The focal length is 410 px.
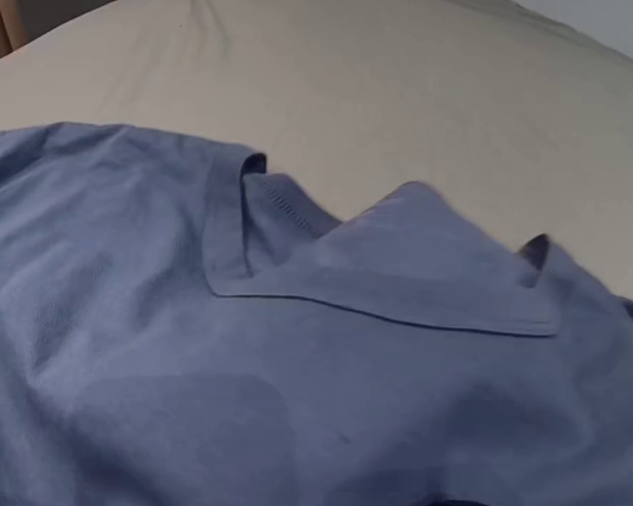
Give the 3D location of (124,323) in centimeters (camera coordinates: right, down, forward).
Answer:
(-6.4, 2.3, 12.4)

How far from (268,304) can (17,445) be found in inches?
3.59

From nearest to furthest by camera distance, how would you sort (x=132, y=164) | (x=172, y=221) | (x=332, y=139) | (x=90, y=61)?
(x=172, y=221) < (x=132, y=164) < (x=332, y=139) < (x=90, y=61)

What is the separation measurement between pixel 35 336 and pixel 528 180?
0.288m

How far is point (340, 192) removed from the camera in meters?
0.213

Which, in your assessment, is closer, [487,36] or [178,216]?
[178,216]

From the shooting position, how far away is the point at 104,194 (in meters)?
0.160

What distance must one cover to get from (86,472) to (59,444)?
0.012 m

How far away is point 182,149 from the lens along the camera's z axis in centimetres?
20.3

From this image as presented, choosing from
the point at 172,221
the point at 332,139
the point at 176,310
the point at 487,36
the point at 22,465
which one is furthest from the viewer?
the point at 487,36

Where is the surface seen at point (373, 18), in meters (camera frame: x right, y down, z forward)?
(0.094, -0.310, 0.495)

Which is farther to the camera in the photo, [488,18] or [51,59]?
[488,18]

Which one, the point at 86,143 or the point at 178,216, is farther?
the point at 86,143

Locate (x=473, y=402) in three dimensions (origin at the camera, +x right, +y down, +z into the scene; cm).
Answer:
(5.4, 4.6, 12.3)

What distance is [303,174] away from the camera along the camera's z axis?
0.220 m

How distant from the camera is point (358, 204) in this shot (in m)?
0.208

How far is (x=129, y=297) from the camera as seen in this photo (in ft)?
0.423

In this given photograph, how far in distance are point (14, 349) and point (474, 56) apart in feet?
1.687

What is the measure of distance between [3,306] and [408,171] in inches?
8.42

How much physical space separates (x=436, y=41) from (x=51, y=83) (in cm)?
42.6

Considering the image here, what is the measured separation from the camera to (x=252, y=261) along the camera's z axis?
14.7 centimetres

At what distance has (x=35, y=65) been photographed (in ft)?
1.119

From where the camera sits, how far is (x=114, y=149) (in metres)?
0.202
